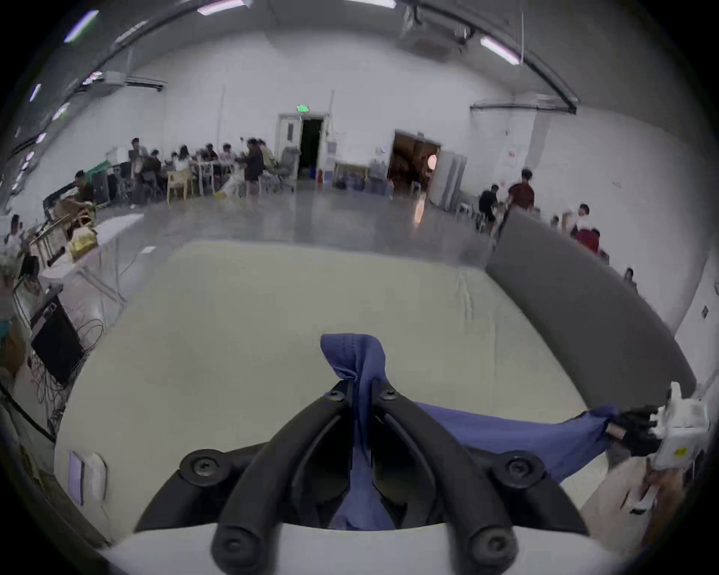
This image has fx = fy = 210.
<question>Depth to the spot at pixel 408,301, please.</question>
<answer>41.6 inches.</answer>
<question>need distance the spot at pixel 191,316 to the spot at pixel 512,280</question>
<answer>66.3 inches.</answer>
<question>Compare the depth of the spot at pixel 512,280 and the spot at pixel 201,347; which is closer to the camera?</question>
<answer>The spot at pixel 201,347.</answer>
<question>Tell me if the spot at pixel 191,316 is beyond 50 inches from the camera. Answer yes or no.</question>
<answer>No.</answer>
